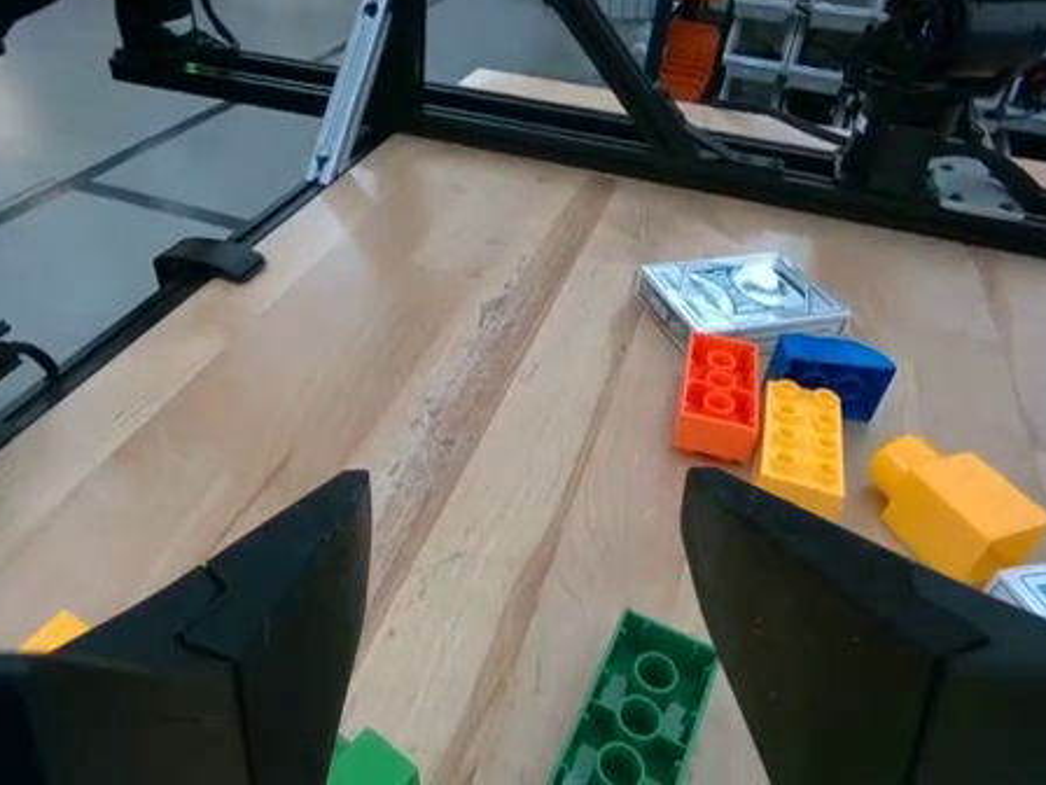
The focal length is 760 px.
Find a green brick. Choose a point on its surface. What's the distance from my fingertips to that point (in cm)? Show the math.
Where the fingertips would meet: pixel (525, 497), depth ≈ 10.9 cm
Green brick: pixel (631, 739), depth ≈ 21.2 cm
Forward = object depth - fingertip depth = 21.2 - 10.9 = 10.3 cm
Right of the fingertips ≈ 4.0 cm
Down from the fingertips ≈ 8.6 cm
Total distance = sqrt(forward^2 + right^2 + down^2) = sqrt(10.3^2 + 4.0^2 + 8.6^2) = 14.0 cm
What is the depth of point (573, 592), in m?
0.273
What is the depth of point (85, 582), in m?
0.268
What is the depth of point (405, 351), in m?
0.383
